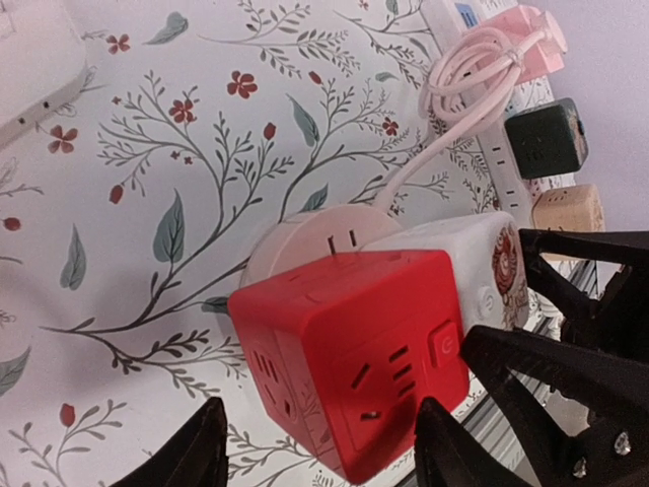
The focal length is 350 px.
What's the camera's distance to the surface at 158,323? No need to be exact. ~5 inches
The surface at 510,57 or the surface at 467,302, farther from camera? The surface at 510,57
Camera-to-surface at 442,411 range? No need to be exact. ~3 inches
how far the surface at 467,302 from the surface at 510,57
No need to be exact. ~7 inches
Estimate the distance between the camera and the surface at 52,333. No need to be exact. ~4 inches
Depth reading at the surface at 134,22? No need to be exact. ~5 inches
Estimate the camera's range to the surface at 359,33. No need to be exact. ~8 inches
Estimate, in the real 3D scene, the distance from the surface at 134,22 to the surface at 158,323. No need to be exact. ~6 inches
